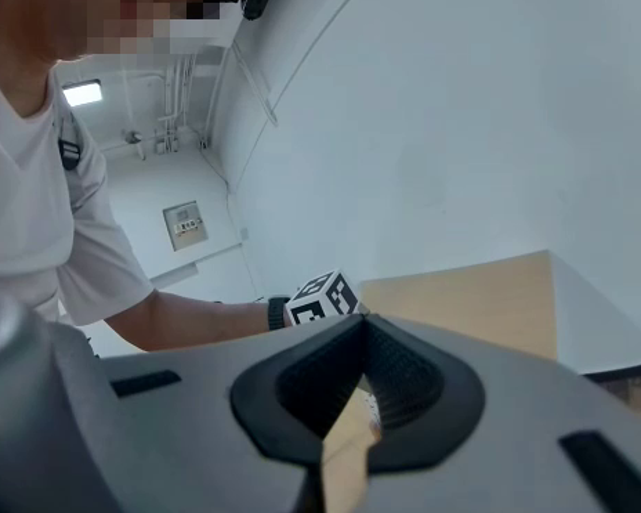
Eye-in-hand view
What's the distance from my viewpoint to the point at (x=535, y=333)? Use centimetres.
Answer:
Roughly 29.6 cm
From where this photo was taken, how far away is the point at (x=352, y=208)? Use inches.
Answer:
Roughly 42.4 in
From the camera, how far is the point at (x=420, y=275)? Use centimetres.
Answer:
Roughly 90.6 cm
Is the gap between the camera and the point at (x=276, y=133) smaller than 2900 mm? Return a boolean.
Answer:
True
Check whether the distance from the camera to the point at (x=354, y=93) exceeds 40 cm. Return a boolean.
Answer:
True
